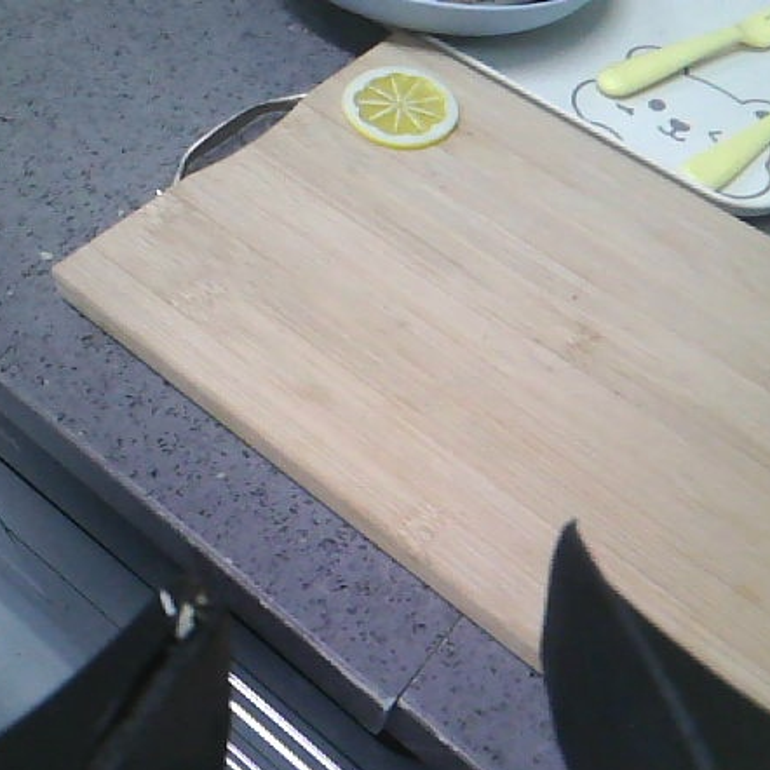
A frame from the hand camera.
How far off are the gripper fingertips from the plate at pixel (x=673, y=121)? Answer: 426 mm
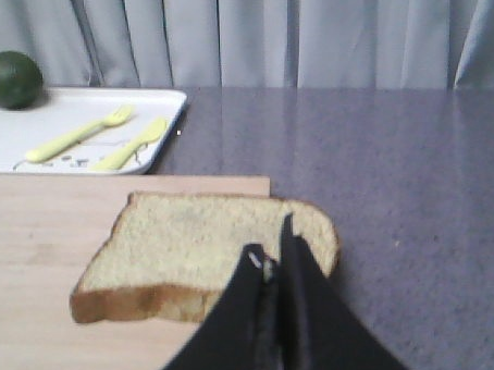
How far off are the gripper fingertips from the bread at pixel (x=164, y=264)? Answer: 198 mm
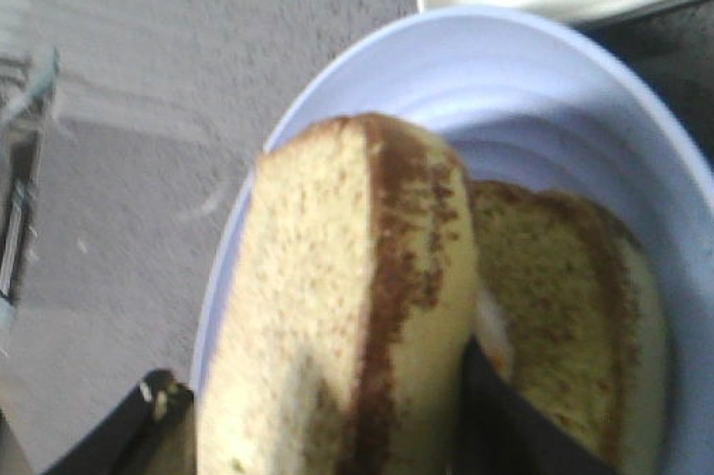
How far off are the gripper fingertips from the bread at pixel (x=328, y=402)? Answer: 11 mm
